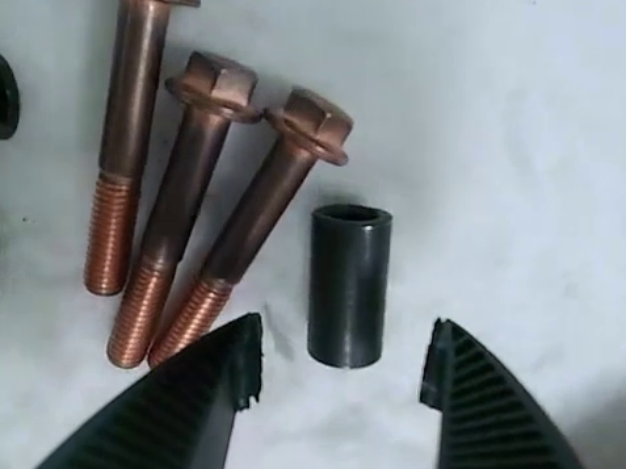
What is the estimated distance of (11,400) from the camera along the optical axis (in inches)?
6.08

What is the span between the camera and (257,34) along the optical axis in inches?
5.33

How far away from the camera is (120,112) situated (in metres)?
0.13

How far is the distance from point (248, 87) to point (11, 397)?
10.3 centimetres

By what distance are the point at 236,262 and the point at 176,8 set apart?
0.195 feet

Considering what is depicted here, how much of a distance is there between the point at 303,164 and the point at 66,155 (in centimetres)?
5.6

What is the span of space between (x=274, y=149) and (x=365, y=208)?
2.8cm

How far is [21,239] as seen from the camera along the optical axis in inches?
5.63

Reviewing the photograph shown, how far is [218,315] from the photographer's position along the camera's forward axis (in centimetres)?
15.4

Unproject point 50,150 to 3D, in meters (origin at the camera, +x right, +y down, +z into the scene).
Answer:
(-0.062, -0.020, 0.138)

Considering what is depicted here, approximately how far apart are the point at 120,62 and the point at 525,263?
0.367ft

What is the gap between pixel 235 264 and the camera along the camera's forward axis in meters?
0.14

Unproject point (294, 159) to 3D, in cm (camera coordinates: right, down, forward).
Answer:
(-0.4, -1.7, 13.4)

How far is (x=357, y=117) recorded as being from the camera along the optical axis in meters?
0.14

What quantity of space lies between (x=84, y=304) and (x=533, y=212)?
11.7 centimetres

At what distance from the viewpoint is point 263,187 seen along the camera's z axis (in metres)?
0.14

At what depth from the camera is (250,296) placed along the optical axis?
0.502ft

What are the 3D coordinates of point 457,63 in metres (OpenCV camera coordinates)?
(0.034, -0.041, 0.142)

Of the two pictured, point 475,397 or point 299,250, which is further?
point 299,250

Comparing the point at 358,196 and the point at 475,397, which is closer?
the point at 475,397
